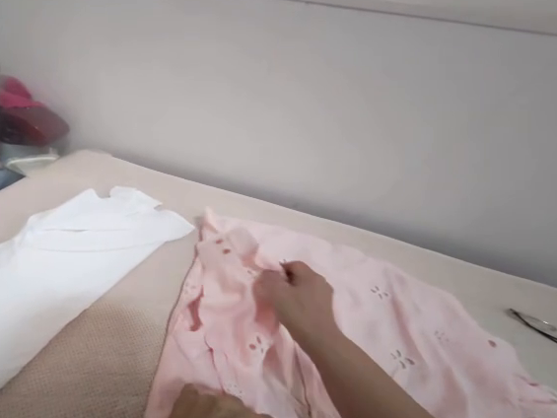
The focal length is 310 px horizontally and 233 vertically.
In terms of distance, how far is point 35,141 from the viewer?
0.647m

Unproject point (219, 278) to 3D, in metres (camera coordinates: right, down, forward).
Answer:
(-0.079, 0.143, 0.501)

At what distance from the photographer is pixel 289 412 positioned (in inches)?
16.56

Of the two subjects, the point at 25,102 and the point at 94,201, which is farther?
the point at 25,102

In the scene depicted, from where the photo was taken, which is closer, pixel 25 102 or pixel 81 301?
pixel 81 301

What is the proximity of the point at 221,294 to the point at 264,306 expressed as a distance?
0.063 meters

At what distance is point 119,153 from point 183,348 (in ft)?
2.053

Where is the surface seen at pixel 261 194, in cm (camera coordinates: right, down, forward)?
(-4.0, -4.8, 88.1)

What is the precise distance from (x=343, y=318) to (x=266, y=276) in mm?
225

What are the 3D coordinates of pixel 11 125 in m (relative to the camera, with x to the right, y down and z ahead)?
(-0.617, -0.298, 0.601)

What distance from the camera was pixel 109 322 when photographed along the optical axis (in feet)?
1.260

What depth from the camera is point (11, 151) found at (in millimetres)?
602

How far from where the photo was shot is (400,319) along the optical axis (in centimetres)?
69.4

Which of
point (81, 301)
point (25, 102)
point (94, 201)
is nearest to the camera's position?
point (81, 301)

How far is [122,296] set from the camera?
425 mm

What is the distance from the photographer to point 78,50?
0.578m

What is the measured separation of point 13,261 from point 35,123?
0.533 m

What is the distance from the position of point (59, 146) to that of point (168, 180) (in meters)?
0.338

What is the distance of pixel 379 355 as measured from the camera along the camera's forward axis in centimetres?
59.9

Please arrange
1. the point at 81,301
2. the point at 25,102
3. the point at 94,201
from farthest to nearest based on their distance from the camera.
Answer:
the point at 25,102 > the point at 94,201 > the point at 81,301

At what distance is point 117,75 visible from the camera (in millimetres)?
624

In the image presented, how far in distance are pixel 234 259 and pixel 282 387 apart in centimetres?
22.1
